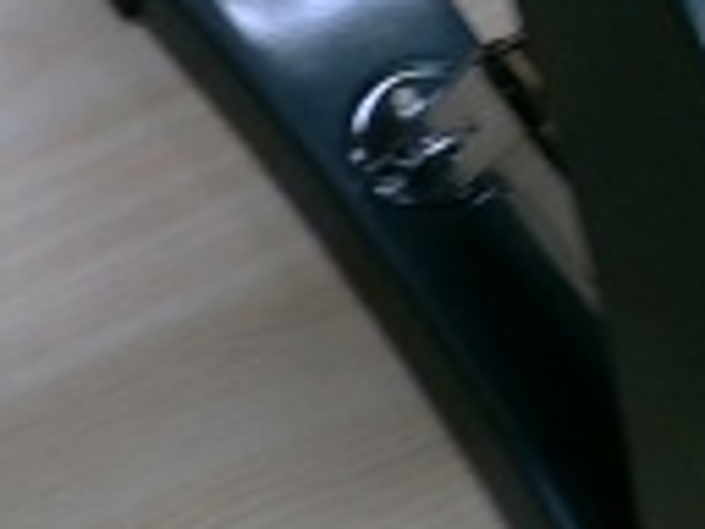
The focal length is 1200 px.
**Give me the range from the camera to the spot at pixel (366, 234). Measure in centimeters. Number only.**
18.3

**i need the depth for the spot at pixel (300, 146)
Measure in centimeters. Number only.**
18.3

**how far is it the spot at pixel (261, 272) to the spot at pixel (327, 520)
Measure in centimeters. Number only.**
4.0

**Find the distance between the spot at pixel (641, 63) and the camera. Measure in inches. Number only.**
4.9

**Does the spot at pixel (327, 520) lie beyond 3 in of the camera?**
Yep.

